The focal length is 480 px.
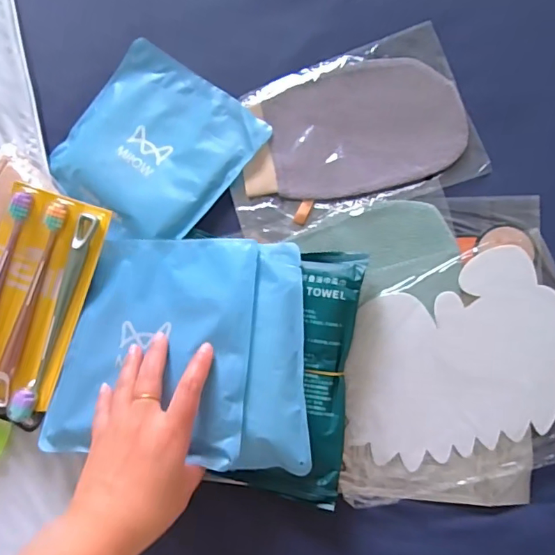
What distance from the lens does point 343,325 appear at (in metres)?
0.39

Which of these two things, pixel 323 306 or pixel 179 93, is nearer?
pixel 323 306

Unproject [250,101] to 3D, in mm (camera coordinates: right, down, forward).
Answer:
(-25, -167, 455)

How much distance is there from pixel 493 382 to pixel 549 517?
11.2 cm

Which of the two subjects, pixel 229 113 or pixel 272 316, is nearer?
pixel 272 316

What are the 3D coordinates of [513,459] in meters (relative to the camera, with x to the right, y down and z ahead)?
(0.189, 0.145, 0.385)

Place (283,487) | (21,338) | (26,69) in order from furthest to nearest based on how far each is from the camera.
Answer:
(26,69)
(21,338)
(283,487)

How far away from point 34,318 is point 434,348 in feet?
1.15

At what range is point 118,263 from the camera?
1.402 ft

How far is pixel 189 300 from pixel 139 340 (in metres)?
0.06

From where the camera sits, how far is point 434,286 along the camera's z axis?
40.9cm

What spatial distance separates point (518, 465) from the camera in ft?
1.26

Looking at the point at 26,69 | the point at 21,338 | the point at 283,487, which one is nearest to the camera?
the point at 283,487

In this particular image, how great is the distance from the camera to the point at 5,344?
427mm

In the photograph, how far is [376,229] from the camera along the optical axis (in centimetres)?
42.0

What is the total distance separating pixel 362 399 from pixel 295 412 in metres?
0.07

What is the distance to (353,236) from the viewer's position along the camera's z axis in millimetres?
424

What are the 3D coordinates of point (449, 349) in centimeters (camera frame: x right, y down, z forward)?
(14.4, 6.0, 40.3)

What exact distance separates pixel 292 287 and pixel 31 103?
0.33 metres

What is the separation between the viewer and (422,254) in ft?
1.36

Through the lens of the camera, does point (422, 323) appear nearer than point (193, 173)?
Yes

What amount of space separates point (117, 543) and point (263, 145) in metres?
0.33

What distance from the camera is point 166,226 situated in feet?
1.47
